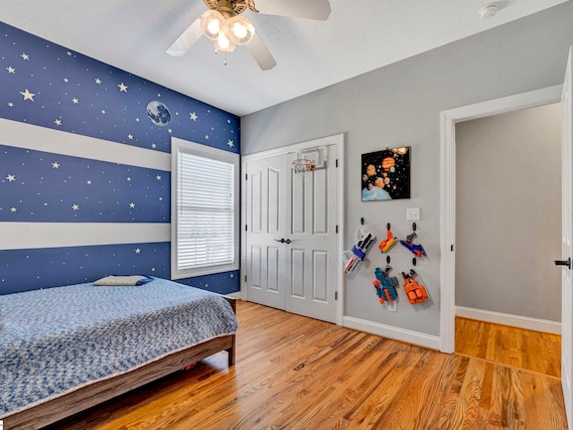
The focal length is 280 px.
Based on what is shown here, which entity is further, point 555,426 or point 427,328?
point 427,328

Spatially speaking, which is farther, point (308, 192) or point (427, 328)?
point (308, 192)

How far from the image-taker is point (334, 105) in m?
3.13

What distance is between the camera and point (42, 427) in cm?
150

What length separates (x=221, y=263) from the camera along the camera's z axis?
385 centimetres

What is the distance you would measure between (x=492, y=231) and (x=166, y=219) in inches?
147

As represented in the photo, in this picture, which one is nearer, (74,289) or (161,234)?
(74,289)

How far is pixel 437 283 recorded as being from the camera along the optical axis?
7.93 feet

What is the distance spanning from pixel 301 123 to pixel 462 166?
2.00m

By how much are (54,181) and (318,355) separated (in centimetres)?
276

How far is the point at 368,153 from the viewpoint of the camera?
2856 millimetres

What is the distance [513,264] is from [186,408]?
3381mm

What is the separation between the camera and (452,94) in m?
2.38

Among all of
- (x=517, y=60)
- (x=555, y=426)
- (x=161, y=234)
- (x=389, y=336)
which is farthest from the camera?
(x=161, y=234)

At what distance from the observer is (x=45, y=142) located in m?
2.50

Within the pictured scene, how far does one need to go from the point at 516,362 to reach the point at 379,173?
6.34 ft

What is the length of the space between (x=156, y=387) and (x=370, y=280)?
2.03 metres

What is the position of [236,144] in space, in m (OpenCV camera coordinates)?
(-0.72, -1.02, 4.07)

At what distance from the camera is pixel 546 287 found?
9.08ft

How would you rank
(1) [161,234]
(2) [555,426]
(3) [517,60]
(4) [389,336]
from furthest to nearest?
(1) [161,234] → (4) [389,336] → (3) [517,60] → (2) [555,426]

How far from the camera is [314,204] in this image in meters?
3.27

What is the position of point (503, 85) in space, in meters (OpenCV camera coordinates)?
(1.72, -1.03, 2.15)

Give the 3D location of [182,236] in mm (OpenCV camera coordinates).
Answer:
(-1244, 255, 3420)
